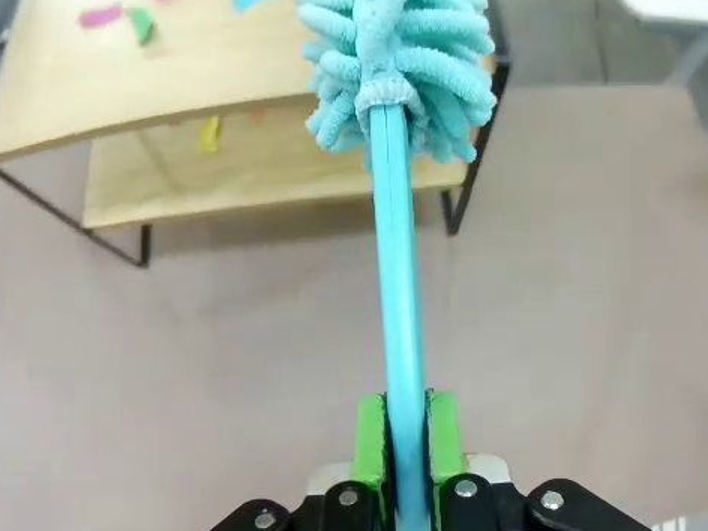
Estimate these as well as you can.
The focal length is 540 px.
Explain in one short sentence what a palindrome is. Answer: A palindrome is a word or phrase that reads the same forwards and backwards, such as "level".
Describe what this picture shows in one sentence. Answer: A gripper with green fingers holds a fluffy turquoise duster by its handle, with the duster's head over a two-tier light wooden table that has small colourful scraps on it.
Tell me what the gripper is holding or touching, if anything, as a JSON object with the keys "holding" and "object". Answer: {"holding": true, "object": "turquoise duster, gripped by its handle"}
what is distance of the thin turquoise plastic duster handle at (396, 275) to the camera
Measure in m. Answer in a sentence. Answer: The camera is 0.13 metres from the thin turquoise plastic duster handle at (396, 275).
